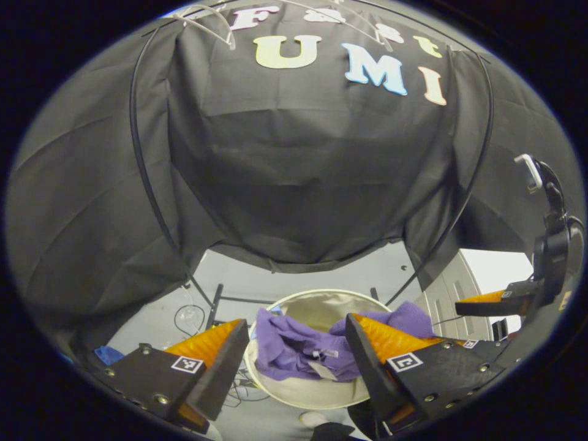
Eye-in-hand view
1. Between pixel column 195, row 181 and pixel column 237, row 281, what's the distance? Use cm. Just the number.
67.6
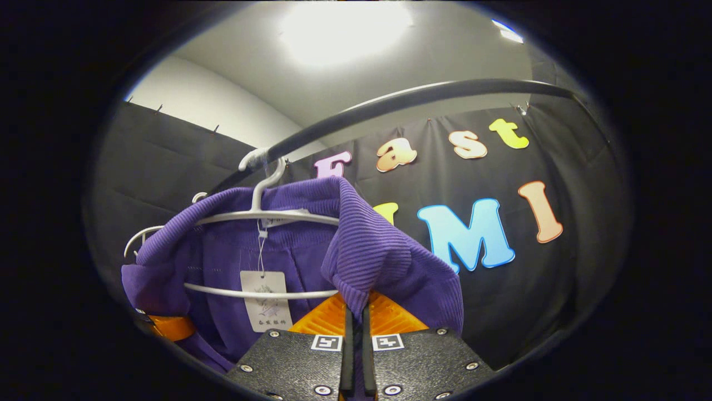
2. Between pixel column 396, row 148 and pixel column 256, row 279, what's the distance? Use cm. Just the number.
94.6
